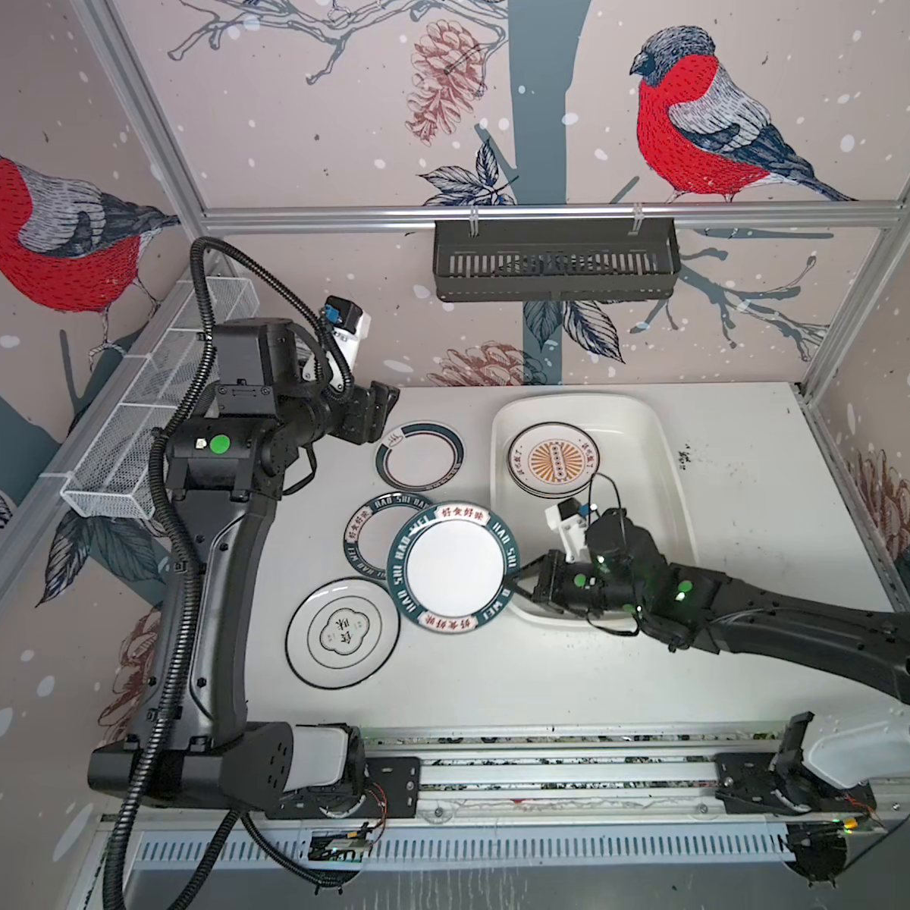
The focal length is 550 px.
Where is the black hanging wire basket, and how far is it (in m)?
(478, 260), 0.958 m
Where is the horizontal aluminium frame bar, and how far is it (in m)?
(313, 220), 0.901 m
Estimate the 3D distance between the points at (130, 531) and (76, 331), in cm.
29.2
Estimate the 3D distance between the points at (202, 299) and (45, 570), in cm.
45.9
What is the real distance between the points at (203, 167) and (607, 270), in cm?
71.9
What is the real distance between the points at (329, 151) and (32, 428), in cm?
58.4
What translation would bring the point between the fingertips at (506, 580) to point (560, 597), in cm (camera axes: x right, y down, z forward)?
6.8, 0.0, -8.0
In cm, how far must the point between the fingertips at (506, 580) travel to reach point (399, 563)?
14.8
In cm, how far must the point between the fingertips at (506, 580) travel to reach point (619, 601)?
17.5
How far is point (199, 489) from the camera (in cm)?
42.2
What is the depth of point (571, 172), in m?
0.929
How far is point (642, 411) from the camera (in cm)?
109.3
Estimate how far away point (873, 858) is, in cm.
69.3
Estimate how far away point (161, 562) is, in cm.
87.0
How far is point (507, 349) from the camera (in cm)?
120.8
